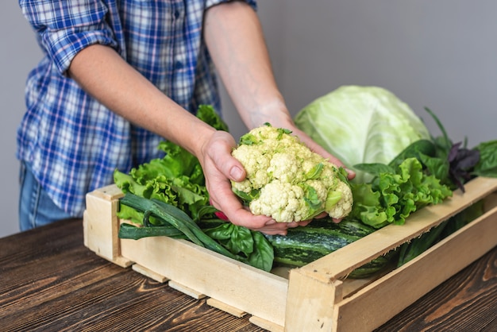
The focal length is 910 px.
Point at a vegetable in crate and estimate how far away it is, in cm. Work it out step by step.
Location: (362, 125)
Opposite edges: (294, 119), (429, 133)
Span in the image = sqrt((429 - 294)^2 + (133 - 119)^2) = 136 px
Physical span: about 22.0 cm
Depth = focal length * physical span / span in the image = 910 * 22.0 / 136 = 147.2 cm
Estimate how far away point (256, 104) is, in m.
1.401
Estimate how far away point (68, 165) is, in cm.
141.8
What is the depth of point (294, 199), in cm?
110.2
